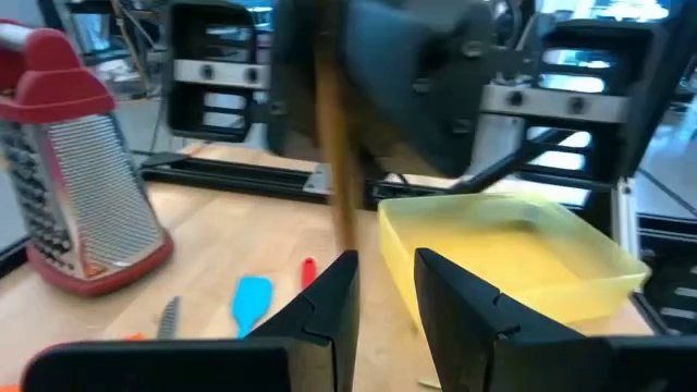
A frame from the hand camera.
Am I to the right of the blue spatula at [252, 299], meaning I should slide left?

yes

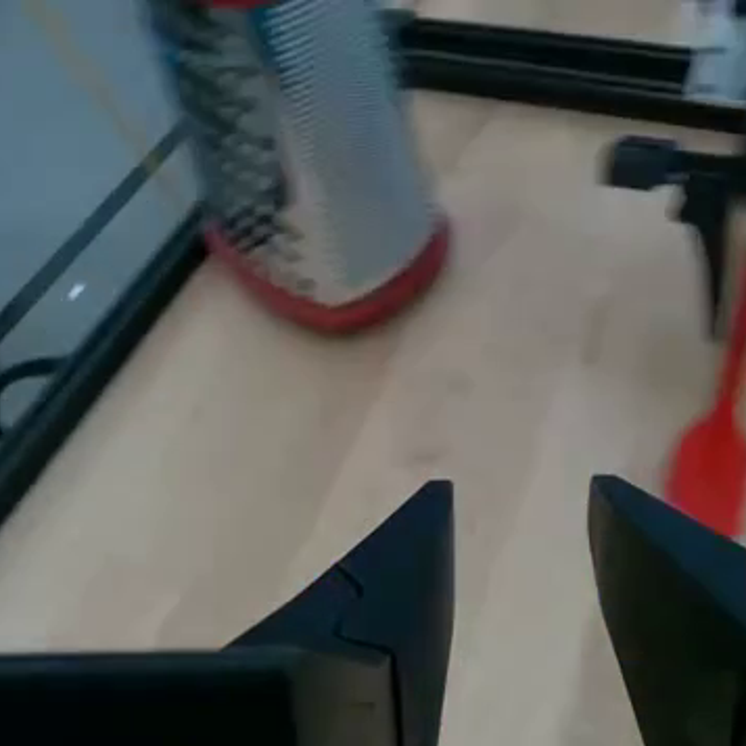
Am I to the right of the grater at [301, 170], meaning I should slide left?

yes

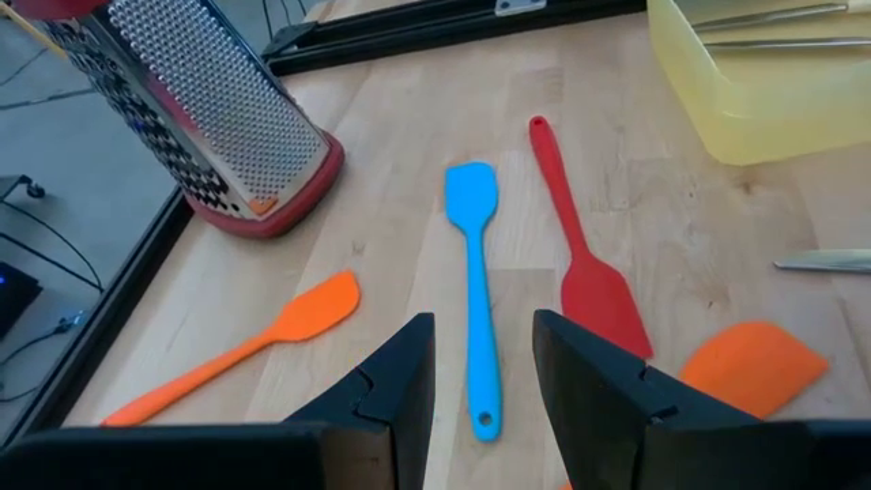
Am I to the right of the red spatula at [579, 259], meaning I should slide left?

no

